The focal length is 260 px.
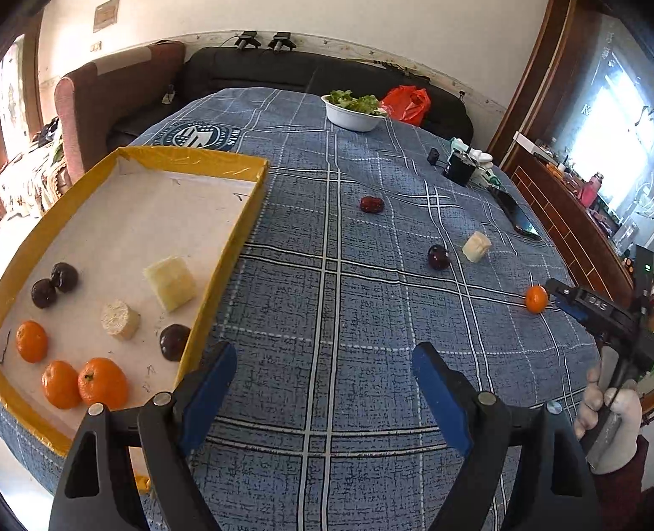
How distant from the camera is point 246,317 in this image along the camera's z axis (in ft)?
0.627

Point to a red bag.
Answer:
(406, 104)

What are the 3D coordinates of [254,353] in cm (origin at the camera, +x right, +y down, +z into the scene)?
(-5.2, 6.3, 17.3)

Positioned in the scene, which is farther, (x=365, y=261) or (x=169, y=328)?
(x=365, y=261)

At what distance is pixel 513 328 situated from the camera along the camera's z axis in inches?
9.76

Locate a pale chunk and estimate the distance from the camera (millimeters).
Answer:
[477, 246], 296 millimeters

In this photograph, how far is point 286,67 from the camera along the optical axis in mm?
1150

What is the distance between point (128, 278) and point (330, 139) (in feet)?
1.231

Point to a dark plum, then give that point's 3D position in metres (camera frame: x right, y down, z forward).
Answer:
(439, 257), at (0.123, -0.010, 0.266)

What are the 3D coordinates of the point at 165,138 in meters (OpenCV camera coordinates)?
(-0.274, -0.221, 0.342)

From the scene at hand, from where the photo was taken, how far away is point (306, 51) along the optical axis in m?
1.220

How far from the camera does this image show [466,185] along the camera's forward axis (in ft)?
1.564

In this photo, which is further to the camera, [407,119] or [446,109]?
[446,109]

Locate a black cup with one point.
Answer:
(459,170)

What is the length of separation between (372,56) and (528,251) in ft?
5.199

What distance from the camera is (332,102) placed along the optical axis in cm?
50.0

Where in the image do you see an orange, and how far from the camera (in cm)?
[536, 299], 25.9 cm

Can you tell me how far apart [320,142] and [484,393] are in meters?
0.437

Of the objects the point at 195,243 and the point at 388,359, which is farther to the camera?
the point at 195,243

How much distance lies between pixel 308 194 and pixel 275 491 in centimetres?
30.2

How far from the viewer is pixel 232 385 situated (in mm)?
154

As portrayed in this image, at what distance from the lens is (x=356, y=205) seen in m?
0.320

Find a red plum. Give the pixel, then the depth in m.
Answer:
(371, 204), 0.305 m
